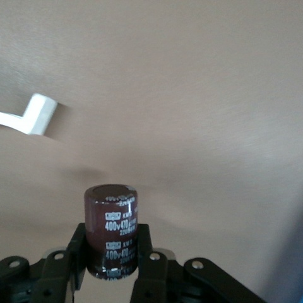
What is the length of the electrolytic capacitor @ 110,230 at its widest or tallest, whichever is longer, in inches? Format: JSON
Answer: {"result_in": 2}
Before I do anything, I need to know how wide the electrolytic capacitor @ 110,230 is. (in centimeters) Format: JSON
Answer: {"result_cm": 3}
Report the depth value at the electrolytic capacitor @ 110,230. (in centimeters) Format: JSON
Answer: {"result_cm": 13}
